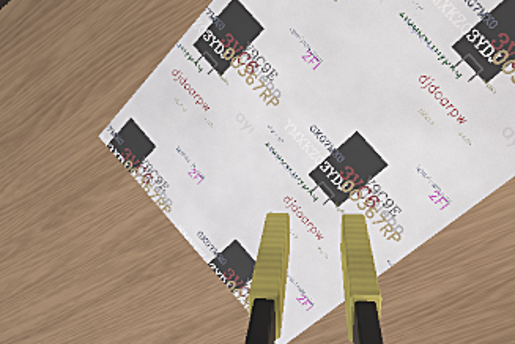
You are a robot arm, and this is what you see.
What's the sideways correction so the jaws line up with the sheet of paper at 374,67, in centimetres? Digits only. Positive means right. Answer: 3.5
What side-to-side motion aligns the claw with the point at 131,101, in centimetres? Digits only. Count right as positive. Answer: -13.7
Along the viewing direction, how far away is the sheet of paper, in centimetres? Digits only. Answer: 24.1
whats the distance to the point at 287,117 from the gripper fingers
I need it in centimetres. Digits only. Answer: 13.1
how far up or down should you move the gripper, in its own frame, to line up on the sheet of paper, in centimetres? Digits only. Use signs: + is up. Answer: 3.5
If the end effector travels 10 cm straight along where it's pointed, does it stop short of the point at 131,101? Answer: yes
